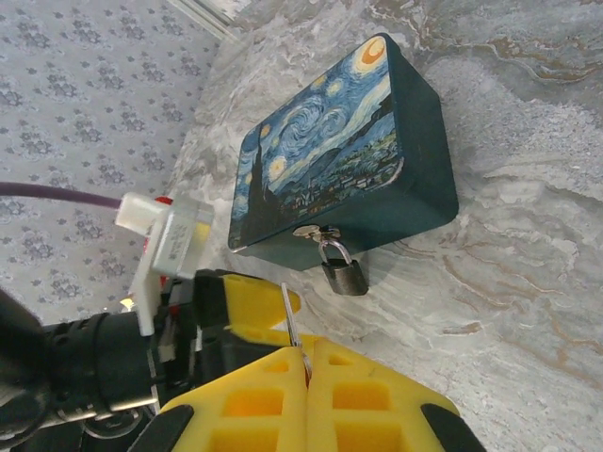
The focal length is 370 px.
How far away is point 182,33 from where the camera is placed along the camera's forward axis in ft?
2.623

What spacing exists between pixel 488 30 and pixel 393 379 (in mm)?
307

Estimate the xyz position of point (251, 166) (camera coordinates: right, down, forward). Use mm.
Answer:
(-47, -55, 335)

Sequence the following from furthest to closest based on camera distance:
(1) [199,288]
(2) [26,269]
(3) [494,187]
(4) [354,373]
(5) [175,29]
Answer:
(5) [175,29] → (2) [26,269] → (1) [199,288] → (3) [494,187] → (4) [354,373]

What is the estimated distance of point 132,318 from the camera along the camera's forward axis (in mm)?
215

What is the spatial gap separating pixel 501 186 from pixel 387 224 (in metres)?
0.076

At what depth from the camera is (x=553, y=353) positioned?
187mm

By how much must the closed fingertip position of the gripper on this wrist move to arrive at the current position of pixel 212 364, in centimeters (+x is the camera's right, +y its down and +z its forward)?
(-4.5, 3.2, 8.5)

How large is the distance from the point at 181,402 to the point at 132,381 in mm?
161

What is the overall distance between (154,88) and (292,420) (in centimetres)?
83.6

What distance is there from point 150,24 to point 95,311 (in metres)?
0.593

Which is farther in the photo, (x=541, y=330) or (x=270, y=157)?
(x=270, y=157)

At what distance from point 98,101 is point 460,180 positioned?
70.3cm

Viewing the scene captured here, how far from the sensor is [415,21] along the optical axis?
350 mm

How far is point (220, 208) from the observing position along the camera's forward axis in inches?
20.73

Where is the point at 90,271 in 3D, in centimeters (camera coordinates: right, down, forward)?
(-40.7, 8.7, 70.1)

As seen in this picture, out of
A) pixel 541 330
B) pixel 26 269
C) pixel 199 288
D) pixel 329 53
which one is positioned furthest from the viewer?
pixel 26 269

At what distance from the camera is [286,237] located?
0.281 metres

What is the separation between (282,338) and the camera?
0.203 metres

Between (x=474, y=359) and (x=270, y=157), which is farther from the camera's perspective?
(x=270, y=157)

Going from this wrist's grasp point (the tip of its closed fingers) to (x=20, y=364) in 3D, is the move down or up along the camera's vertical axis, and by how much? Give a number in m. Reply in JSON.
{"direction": "down", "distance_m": 0.028}

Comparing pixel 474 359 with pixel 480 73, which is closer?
pixel 474 359

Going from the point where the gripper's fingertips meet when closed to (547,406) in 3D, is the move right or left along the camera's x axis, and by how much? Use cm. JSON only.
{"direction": "right", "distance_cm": 12.1}

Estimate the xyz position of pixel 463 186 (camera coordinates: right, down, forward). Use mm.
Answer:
(112, -28, 256)

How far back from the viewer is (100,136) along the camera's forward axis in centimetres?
70.6

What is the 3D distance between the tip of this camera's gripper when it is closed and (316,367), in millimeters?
17

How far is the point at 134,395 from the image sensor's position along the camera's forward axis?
0.663 feet
